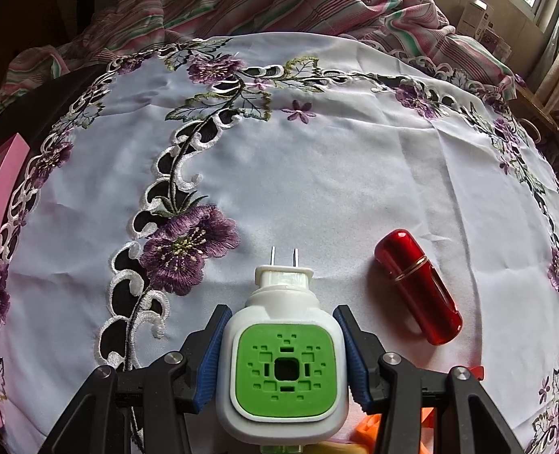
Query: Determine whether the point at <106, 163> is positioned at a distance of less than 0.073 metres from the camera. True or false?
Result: False
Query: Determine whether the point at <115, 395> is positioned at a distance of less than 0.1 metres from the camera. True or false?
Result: True
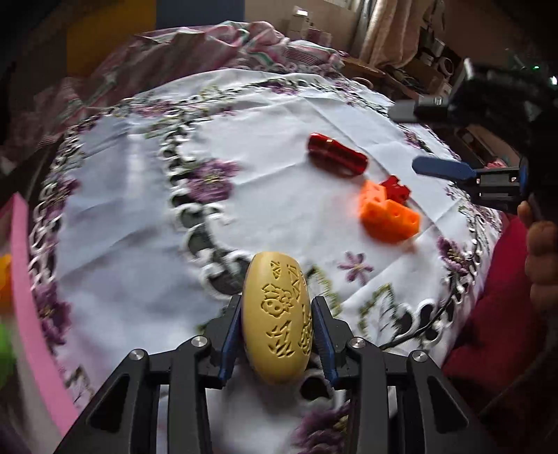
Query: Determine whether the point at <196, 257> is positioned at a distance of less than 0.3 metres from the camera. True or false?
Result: True
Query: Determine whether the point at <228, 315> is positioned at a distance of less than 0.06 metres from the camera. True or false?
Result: False
